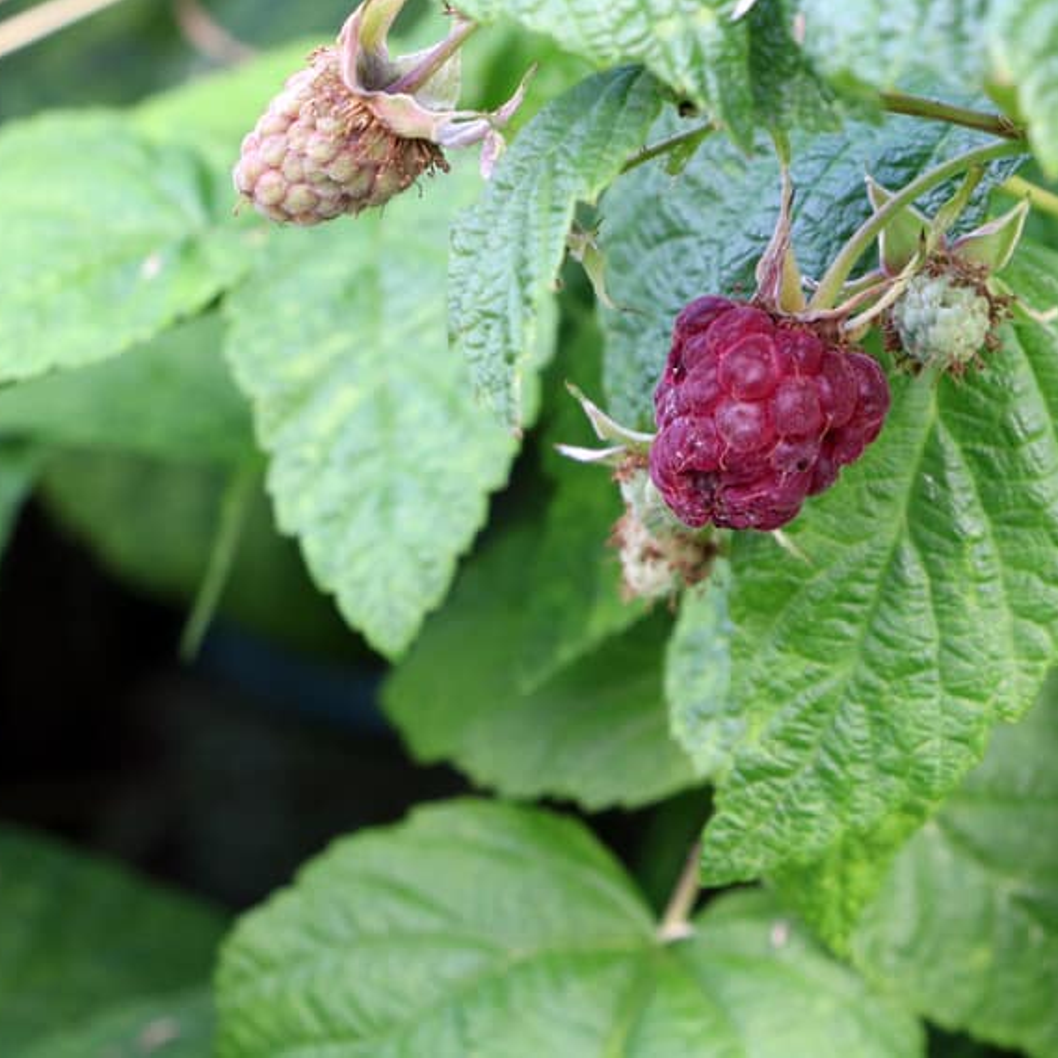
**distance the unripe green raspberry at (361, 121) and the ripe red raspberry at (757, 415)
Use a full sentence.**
The distance separating the unripe green raspberry at (361, 121) and the ripe red raspberry at (757, 415) is roughly 44 mm.

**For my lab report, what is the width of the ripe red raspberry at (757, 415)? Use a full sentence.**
The span of the ripe red raspberry at (757, 415) from edge to edge is 19 mm.

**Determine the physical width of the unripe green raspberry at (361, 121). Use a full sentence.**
Side to side, the width of the unripe green raspberry at (361, 121) is about 13 mm.

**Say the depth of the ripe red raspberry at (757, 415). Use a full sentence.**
The ripe red raspberry at (757, 415) lies at roughly 196 mm from the camera.

